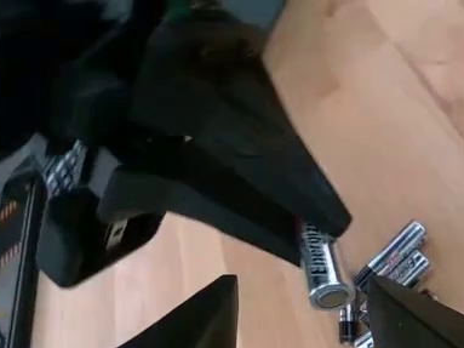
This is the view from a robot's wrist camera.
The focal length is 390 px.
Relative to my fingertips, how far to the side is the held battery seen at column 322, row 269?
Right by 4 millimetres

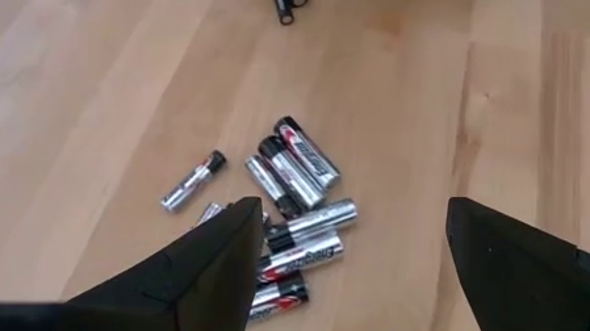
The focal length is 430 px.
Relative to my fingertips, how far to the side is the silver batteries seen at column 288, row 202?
Left by 30 millimetres

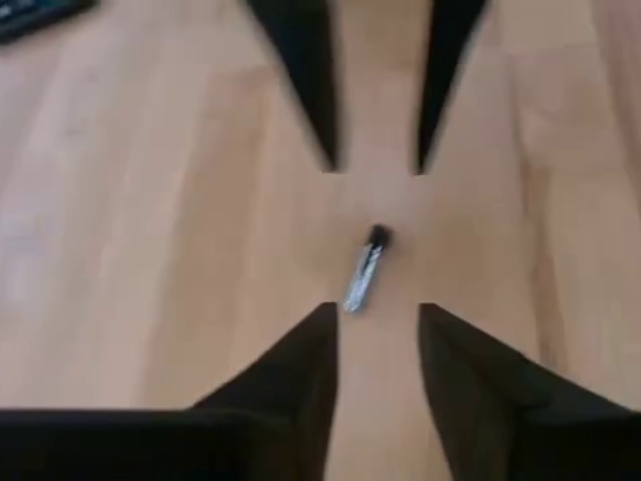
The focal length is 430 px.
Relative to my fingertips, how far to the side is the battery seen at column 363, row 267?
Left by 2 millimetres

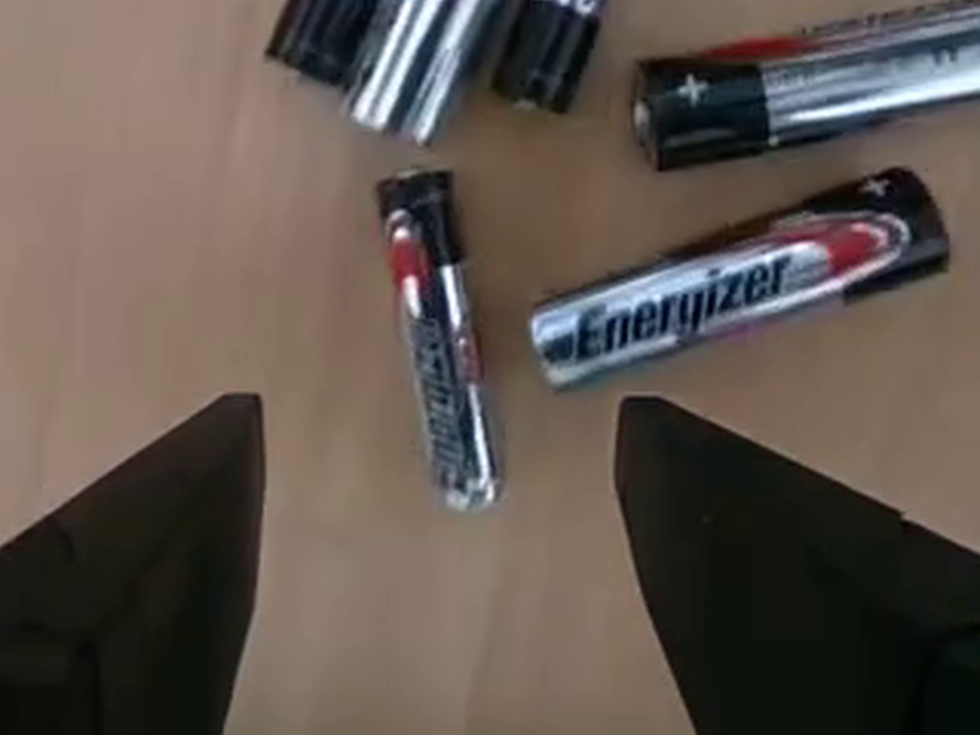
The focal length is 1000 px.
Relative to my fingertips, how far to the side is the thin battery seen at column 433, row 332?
Left by 2 millimetres

